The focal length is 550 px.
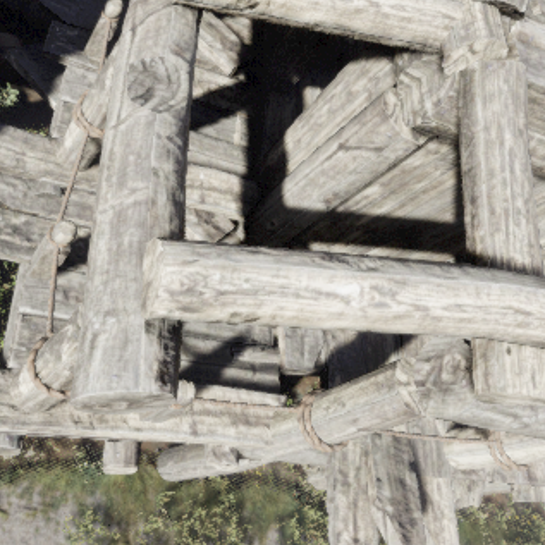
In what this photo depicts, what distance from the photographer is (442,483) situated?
637 centimetres

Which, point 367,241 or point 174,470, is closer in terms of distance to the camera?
point 367,241

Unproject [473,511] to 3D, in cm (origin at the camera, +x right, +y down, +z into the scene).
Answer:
(330, 396, 994)

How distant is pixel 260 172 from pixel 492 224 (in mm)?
3154

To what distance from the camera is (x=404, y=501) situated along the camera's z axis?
5.68 meters

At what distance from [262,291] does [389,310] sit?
2.30ft

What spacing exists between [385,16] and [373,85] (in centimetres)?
101

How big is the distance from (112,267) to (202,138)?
12.1ft

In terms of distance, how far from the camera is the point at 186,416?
5.07m

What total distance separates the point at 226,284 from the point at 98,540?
5.41 m

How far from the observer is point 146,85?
11.8ft

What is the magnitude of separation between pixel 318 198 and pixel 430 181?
107 cm

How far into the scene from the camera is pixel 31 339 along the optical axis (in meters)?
4.83

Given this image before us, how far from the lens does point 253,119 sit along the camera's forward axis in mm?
6954

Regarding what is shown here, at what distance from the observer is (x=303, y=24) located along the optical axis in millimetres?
4029

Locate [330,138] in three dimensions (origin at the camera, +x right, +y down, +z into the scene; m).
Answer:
(0.53, -1.28, 5.19)

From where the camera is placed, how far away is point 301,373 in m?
6.10

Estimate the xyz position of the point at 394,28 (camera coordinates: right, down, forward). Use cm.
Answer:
(90, -184, 412)

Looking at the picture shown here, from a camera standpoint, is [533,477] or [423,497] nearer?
[423,497]

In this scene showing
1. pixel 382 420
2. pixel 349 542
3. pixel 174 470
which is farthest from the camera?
pixel 174 470

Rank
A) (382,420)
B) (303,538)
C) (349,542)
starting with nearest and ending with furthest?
(382,420), (349,542), (303,538)

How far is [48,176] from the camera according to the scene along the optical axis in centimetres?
533

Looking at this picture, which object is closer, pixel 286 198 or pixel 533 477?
pixel 286 198
